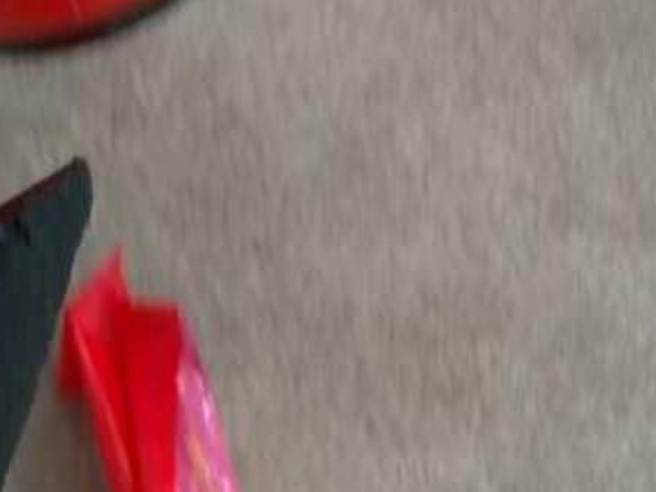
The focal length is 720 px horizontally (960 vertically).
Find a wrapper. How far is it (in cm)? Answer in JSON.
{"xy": [172, 469], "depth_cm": 27.3}
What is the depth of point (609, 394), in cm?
42.4
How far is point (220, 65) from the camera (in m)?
0.391
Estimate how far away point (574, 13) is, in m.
0.529
